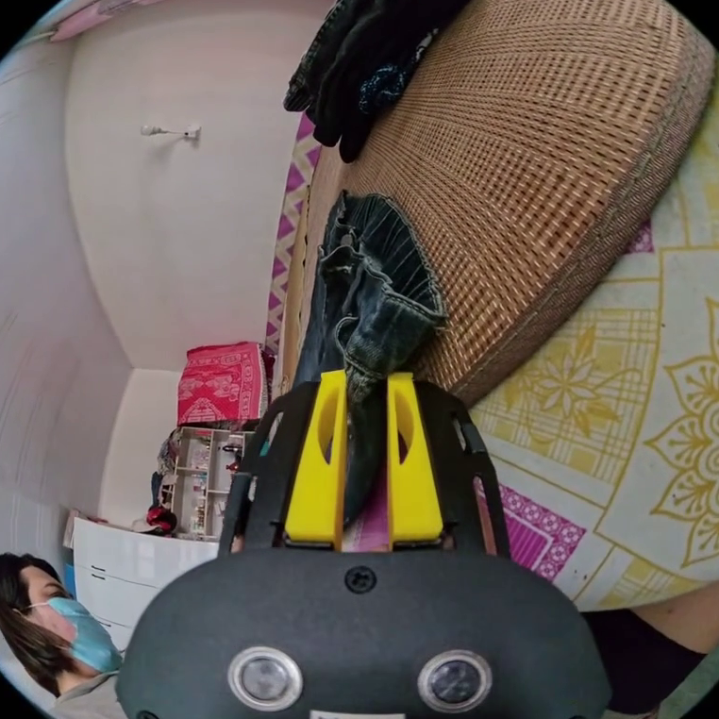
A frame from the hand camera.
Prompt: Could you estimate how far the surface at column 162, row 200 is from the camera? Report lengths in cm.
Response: ~193.0 cm.

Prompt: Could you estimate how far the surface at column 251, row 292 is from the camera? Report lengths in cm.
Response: ~300.6 cm.

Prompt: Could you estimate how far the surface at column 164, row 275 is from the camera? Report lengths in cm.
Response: ~262.8 cm.

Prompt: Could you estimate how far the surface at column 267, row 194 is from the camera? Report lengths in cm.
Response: ~211.7 cm.

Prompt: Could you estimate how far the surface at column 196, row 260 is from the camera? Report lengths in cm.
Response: ~256.0 cm.

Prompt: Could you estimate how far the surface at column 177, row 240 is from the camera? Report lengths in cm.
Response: ~231.6 cm.

